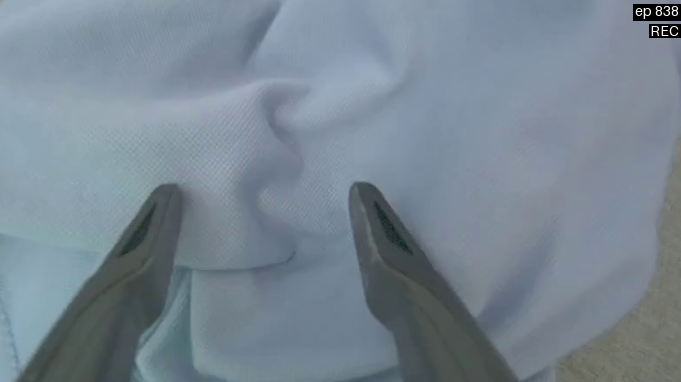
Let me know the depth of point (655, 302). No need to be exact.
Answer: 0.19 m
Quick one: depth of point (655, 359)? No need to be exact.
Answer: 0.18 m
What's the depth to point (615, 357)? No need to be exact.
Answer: 0.18 m
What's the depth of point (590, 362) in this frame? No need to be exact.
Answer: 0.17 m
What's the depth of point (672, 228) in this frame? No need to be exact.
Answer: 0.20 m
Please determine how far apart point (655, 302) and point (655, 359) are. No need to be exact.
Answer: 0.02 m
